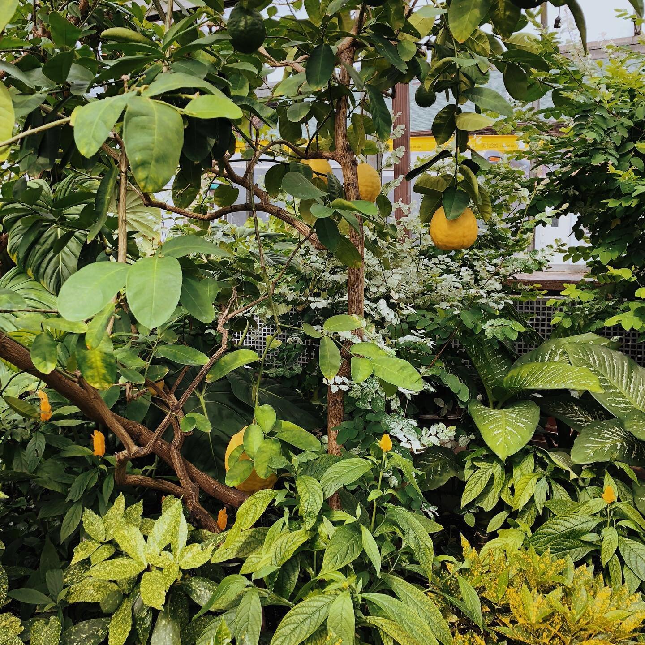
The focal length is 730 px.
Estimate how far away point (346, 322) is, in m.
1.51
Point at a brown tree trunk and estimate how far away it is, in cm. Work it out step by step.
Position in the image: (353, 273)
Edge pixels: (337, 508), (353, 47)
Size in pixels = sqrt((353 - 337)**2 + (508 - 47)**2) = 461 px
Physical size ~ 107.0 cm
Depth = focal length * physical size / size in pixels = 730 * 107.0 / 461 = 169.4 cm
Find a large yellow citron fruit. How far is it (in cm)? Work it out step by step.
Position in the image: (253, 476)
Edge pixels: (231, 437), (260, 489)
Size in pixels = sqrt((260 - 231)**2 + (489 - 437)**2) = 60 px
Physical size ~ 13.3 cm
Depth = focal length * physical size / size in pixels = 730 * 13.3 / 60 = 161.8 cm
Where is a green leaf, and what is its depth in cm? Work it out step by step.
Position in the image: (551, 376)
Edge pixels: (506, 375), (599, 382)
Size in pixels = sqrt((599 - 506)**2 + (382 - 375)**2) = 93 px
Physical size ~ 24.8 cm
Depth = focal length * physical size / size in pixels = 730 * 24.8 / 93 = 194.7 cm
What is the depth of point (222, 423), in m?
1.97
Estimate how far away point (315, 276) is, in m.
2.15
